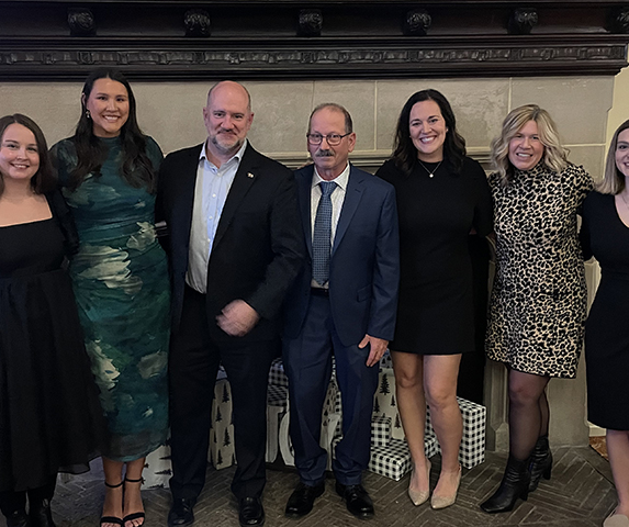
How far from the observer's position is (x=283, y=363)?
288 cm

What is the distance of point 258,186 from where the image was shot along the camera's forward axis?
265 centimetres

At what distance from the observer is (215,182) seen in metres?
2.68

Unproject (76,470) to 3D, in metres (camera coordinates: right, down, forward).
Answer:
(-0.91, 0.79, 2.67)

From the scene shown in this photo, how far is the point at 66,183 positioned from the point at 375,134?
1.41m

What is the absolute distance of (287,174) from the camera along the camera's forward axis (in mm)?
2692

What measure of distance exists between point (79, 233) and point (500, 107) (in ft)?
6.50

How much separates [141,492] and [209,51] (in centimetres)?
200

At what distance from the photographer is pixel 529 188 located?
2756 millimetres

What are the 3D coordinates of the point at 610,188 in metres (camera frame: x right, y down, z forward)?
(1.14, -0.29, 2.58)

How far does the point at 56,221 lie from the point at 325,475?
1.64m

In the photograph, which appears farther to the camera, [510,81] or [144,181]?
[510,81]

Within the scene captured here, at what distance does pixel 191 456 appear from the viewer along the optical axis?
2.89 metres

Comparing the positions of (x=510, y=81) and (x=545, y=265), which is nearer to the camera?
(x=545, y=265)

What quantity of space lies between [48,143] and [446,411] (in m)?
2.13

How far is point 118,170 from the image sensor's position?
2.62 meters

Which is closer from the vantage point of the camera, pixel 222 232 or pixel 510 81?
pixel 222 232

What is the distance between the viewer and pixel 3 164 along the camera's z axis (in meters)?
2.49

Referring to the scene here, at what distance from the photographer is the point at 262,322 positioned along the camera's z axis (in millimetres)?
2739

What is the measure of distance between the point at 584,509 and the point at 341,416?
1.12m

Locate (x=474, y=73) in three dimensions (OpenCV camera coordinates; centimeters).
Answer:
(76, -90, 319)
